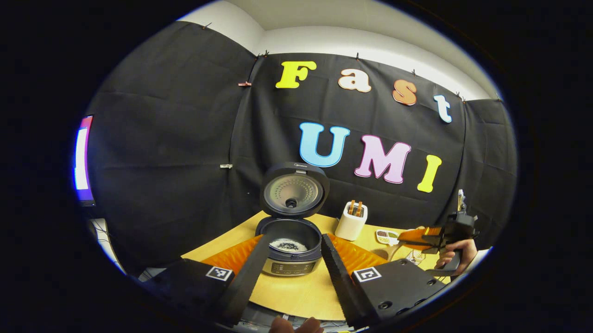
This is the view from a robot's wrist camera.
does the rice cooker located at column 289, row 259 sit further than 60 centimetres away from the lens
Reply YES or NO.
NO
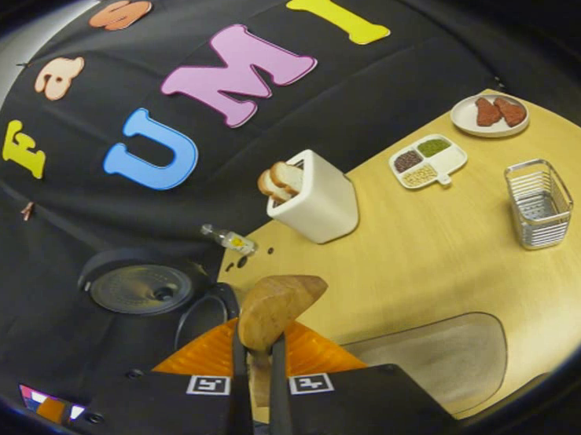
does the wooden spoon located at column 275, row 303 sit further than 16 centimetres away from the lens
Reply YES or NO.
NO
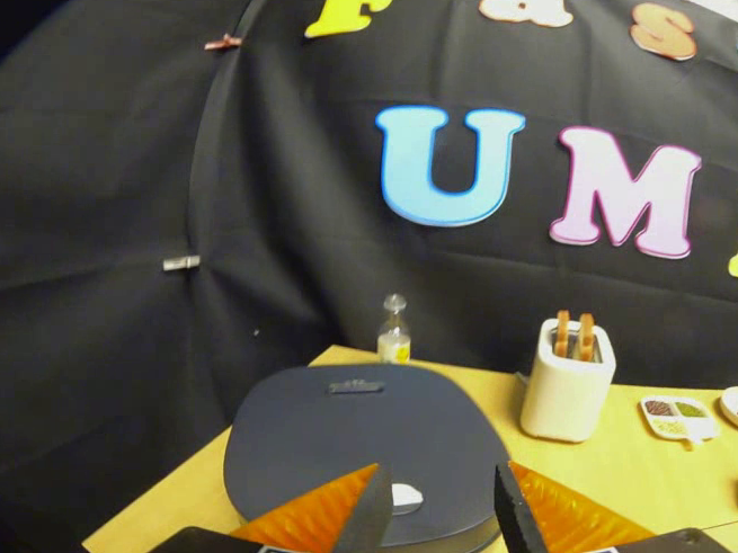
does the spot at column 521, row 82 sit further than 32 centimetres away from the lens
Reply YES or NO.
YES
